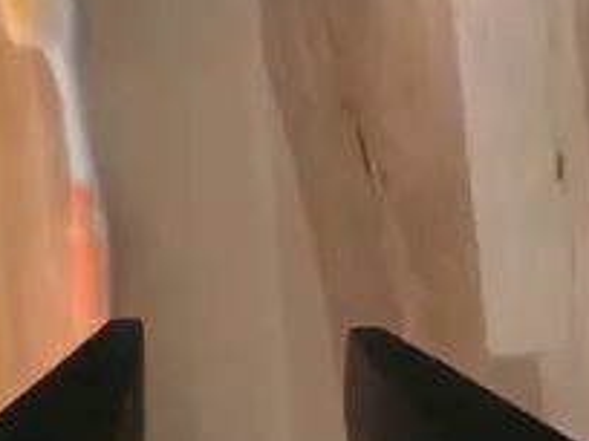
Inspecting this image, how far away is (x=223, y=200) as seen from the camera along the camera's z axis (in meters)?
0.228

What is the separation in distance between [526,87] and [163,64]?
8.7 centimetres

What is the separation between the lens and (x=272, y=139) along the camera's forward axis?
22.8cm

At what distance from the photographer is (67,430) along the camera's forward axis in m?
0.075

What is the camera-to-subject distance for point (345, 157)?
226 mm

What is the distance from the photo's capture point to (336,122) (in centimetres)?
22.7

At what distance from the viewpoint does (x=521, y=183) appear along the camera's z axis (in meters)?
0.220

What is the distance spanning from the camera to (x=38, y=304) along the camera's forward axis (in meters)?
0.232

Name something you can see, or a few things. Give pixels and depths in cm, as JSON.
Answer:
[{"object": "orange-handled toothbrush", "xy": [70, 128], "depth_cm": 23.5}]

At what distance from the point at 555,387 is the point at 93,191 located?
0.118 m

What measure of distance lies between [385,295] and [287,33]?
0.068 meters

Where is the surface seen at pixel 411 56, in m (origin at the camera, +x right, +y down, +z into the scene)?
(0.027, -0.039, 0.226)

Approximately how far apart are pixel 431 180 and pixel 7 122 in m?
0.109

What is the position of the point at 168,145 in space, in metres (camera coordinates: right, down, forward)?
(-0.032, -0.019, 0.232)

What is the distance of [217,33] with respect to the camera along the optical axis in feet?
0.763
